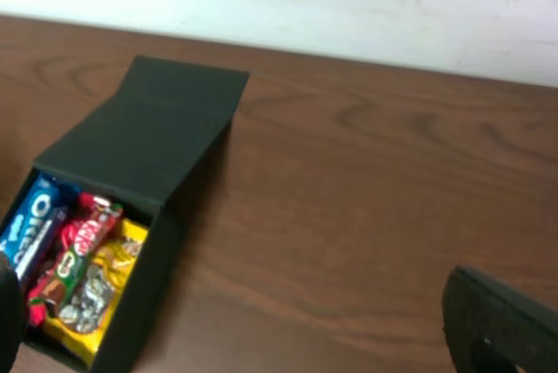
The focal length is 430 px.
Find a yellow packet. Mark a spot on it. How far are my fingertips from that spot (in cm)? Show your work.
Where the fingertips would meet: at (225, 301), depth ≈ 9.5 cm
Yellow packet: at (78, 326), depth ≈ 46.4 cm
Ahead = object depth - fingertip depth = 46.4 - 9.5 = 36.9 cm
Right of the fingertips ≈ -16.0 cm
Down from the fingertips ≈ 16.4 cm
Straight-line distance = √(ahead² + right² + down²) = √(36.9² + (-16.0)² + 16.4²) = 43.4 cm
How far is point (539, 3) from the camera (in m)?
0.45
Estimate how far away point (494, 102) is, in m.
0.52
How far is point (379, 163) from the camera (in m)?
0.52
